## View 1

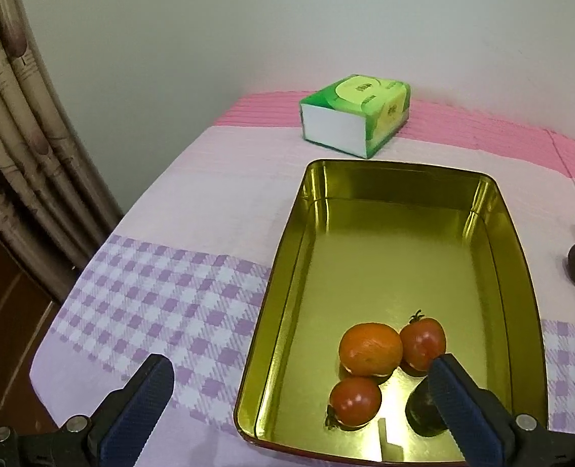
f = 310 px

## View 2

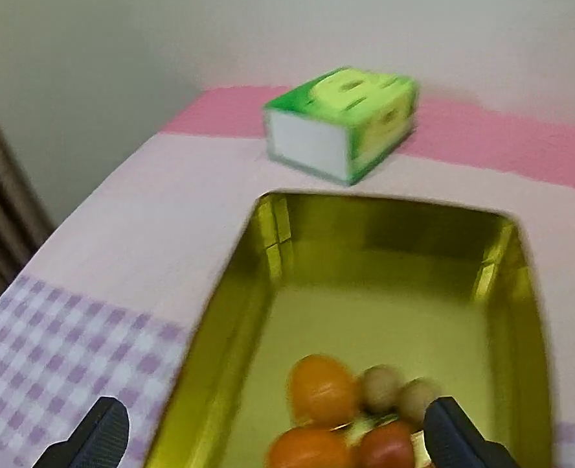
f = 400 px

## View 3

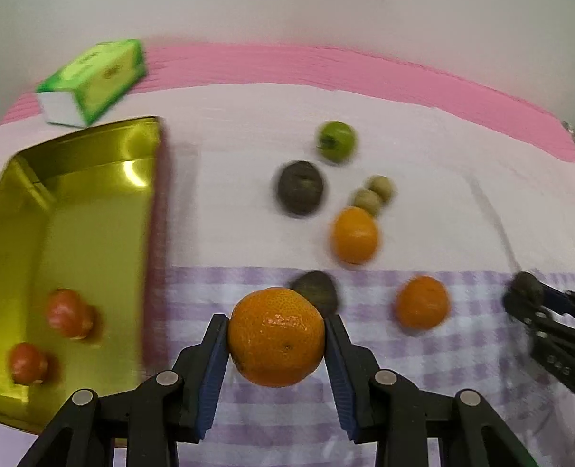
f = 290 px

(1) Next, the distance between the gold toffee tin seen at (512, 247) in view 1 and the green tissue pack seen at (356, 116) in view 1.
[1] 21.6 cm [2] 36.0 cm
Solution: [1]
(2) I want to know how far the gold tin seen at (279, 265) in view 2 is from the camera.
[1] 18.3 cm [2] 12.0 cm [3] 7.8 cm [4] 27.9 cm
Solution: [4]
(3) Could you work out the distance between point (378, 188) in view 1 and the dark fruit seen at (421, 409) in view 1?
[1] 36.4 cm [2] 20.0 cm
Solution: [2]
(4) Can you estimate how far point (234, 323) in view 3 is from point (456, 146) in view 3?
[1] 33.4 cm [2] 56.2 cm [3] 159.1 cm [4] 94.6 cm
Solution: [1]
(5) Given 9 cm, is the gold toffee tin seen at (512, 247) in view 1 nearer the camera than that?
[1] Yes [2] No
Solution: [2]
